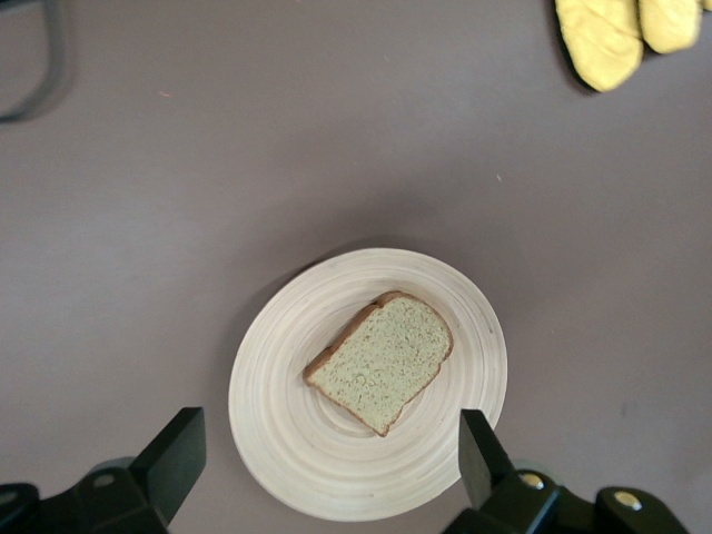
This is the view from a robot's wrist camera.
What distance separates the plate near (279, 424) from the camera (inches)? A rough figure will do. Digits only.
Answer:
18
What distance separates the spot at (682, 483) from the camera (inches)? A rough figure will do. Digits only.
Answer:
25
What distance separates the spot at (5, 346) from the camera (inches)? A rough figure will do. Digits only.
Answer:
16
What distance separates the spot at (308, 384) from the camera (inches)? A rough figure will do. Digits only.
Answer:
18
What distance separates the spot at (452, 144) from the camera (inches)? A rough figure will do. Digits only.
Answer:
19
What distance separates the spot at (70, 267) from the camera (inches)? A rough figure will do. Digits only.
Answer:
16
